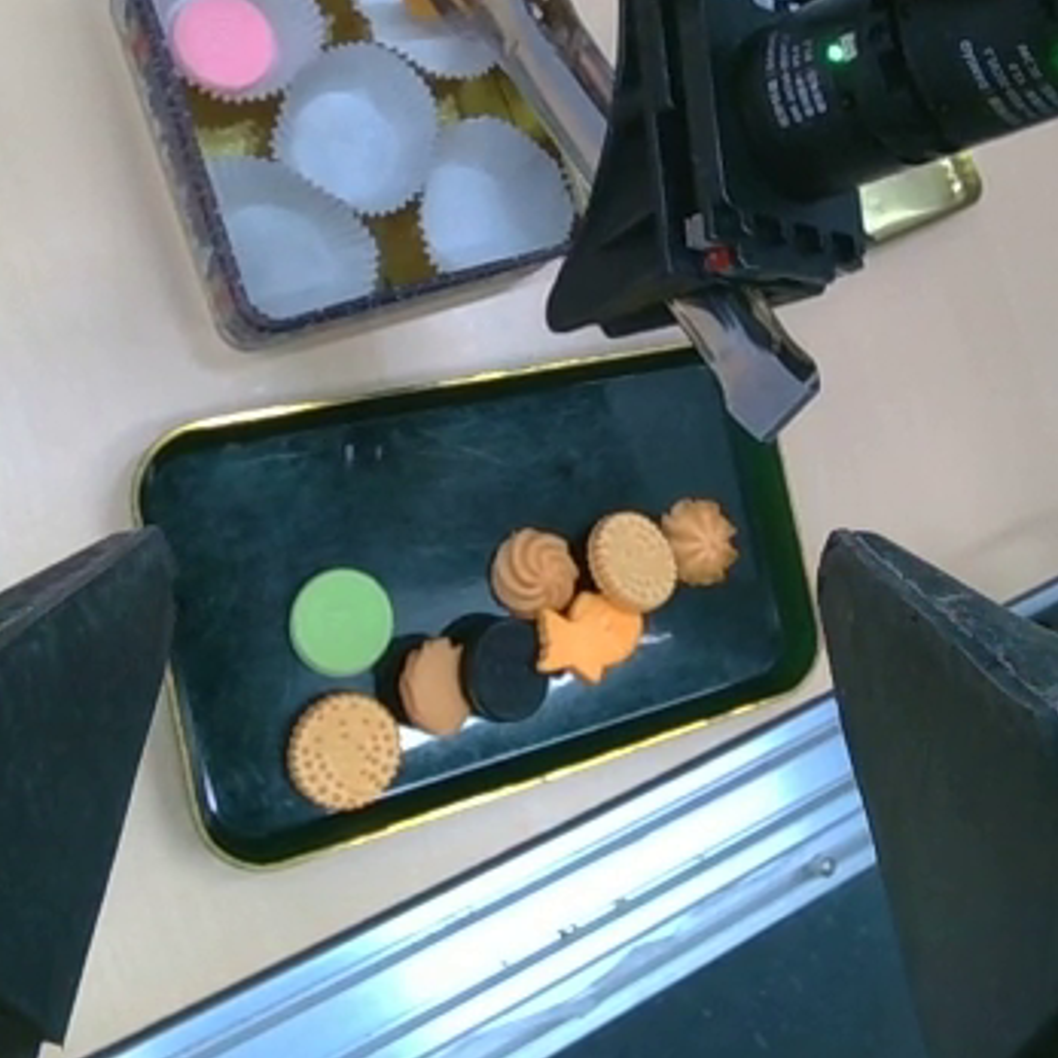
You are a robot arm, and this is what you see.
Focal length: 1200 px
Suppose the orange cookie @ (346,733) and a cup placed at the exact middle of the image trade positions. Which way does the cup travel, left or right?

left

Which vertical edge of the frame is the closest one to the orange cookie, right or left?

left

